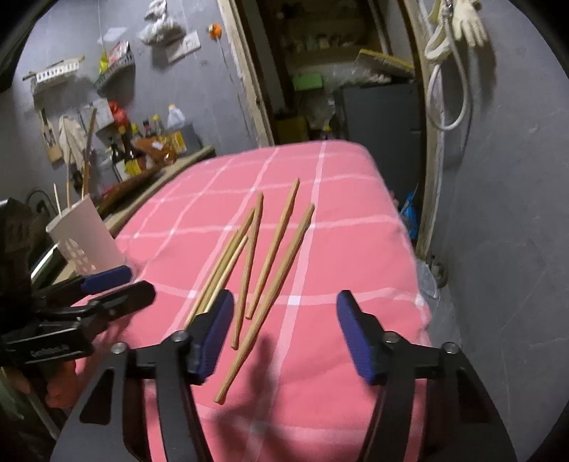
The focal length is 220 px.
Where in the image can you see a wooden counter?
(153,178)

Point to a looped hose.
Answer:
(445,89)

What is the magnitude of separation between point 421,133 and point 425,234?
1.607 ft

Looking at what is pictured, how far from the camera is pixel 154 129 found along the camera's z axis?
83.9cm

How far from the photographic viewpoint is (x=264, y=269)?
0.20 m

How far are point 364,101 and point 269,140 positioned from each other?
0.57 meters

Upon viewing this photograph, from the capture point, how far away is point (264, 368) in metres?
0.13

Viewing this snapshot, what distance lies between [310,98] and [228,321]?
6.767 ft

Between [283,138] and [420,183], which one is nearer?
[420,183]

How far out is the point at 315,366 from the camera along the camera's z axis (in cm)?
12.0

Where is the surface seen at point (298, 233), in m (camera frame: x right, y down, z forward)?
(0.017, -0.005, 0.235)

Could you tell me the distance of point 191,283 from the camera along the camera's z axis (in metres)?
0.21

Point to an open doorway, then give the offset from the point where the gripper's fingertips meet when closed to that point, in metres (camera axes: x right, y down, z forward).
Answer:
(338,71), offset (0.317, -0.980, 0.821)

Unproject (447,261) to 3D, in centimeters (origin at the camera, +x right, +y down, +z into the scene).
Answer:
(79.6, 11.5, 82.9)

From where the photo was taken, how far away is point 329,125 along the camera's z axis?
1631mm

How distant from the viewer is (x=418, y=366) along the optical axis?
0.193 ft

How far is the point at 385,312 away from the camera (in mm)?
137

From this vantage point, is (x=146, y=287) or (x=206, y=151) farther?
(x=206, y=151)

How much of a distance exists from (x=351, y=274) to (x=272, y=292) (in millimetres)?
68

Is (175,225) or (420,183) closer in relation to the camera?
(175,225)
